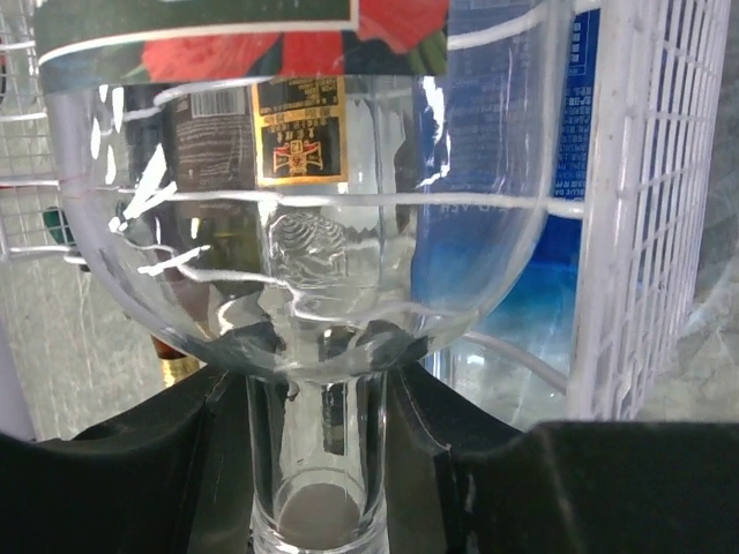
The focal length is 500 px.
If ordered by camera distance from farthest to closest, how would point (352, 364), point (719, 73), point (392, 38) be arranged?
point (719, 73)
point (352, 364)
point (392, 38)

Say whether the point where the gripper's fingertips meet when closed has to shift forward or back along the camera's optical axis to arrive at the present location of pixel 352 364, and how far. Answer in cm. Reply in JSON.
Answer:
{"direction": "back", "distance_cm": 6.1}

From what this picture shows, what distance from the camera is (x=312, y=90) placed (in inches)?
2.47

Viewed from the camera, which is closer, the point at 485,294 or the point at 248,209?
the point at 248,209

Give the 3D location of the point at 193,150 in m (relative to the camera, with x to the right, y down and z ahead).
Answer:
(-0.024, -0.017, 0.067)

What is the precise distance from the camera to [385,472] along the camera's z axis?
0.105m

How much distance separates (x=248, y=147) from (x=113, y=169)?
0.022m

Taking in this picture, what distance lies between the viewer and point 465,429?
7.5cm

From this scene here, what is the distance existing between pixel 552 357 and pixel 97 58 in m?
0.229

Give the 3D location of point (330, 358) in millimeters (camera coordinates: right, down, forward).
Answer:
(-7, 14, 85)

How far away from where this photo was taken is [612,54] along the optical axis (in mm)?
73

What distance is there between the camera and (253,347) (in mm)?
83

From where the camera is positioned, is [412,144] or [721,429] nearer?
[721,429]

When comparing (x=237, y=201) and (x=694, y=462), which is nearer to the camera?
(x=694, y=462)

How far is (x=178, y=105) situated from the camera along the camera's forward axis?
0.210 ft

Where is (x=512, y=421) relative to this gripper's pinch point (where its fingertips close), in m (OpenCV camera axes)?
(0.088, 0.058, 0.117)

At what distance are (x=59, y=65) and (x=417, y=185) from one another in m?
0.053

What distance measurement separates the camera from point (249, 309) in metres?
0.079

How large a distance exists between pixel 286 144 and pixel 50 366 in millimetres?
786

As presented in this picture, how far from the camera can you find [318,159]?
0.068m

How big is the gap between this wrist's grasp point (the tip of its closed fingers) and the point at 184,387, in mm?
59

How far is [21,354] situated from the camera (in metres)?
0.768

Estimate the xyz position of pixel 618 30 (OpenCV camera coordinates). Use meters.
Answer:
(0.035, -0.035, 0.072)

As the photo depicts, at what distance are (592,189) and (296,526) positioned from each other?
0.308ft

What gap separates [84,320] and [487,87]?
0.621 m

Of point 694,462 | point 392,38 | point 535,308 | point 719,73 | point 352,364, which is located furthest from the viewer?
point 535,308

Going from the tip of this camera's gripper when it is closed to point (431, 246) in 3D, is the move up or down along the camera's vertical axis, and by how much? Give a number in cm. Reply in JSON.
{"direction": "up", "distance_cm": 2.3}
